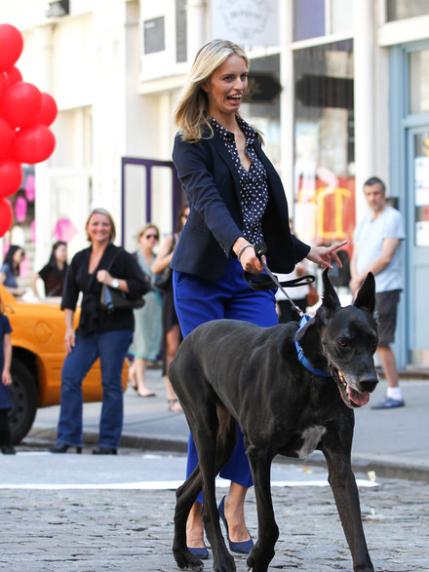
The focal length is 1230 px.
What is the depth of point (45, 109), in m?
10.977
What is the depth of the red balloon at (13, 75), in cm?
1056.2
